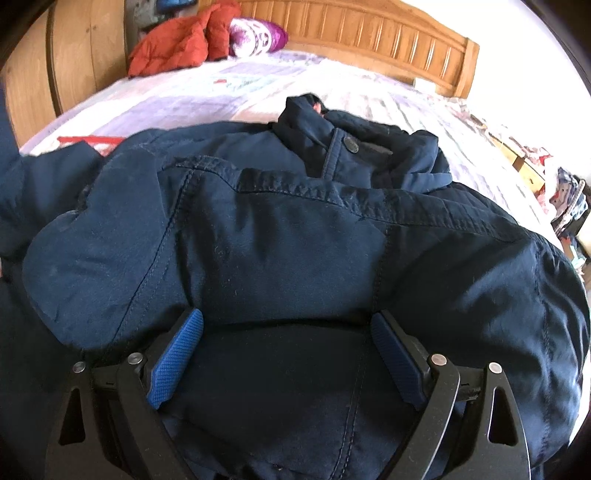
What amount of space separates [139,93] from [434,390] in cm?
81.2

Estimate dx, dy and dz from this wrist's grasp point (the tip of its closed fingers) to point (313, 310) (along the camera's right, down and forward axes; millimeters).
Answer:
(9, -7, -22)

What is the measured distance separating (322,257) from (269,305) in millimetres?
35

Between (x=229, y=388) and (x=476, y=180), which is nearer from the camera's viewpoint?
(x=229, y=388)

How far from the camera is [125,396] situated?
0.139 feet

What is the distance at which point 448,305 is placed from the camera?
0.308 feet

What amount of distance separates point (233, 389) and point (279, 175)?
11.2cm

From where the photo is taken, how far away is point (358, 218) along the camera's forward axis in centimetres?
12.2

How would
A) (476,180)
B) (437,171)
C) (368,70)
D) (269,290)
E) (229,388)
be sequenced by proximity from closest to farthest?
(229,388) → (269,290) → (437,171) → (476,180) → (368,70)

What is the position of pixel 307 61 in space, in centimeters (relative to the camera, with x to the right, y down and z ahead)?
(7.8, -101.0, 91.2)

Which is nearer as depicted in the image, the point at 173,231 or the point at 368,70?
the point at 173,231

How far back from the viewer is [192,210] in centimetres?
11.5

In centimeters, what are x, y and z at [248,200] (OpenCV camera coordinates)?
(-2.4, -2.6, 11.9)

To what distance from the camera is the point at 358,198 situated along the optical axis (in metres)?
0.127

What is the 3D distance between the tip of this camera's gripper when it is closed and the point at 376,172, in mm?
133

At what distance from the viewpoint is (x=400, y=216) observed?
0.403 ft

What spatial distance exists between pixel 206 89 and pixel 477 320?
0.638 m

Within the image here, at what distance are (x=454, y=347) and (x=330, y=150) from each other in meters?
0.169

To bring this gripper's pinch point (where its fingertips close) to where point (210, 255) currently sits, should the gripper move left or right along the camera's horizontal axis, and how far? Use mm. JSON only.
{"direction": "left", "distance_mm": 43}

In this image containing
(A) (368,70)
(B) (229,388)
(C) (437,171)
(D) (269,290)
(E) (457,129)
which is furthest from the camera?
(A) (368,70)

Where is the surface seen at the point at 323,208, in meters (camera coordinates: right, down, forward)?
(0.016, -0.022, 0.119)

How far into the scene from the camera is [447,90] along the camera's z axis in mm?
992

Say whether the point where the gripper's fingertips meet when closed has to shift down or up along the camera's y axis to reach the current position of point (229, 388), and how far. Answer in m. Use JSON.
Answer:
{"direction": "down", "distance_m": 0.020}

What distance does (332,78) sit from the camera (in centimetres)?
64.9

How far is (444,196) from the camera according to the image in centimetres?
17.5

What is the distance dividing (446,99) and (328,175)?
5.260ft

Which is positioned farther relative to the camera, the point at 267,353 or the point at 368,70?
the point at 368,70
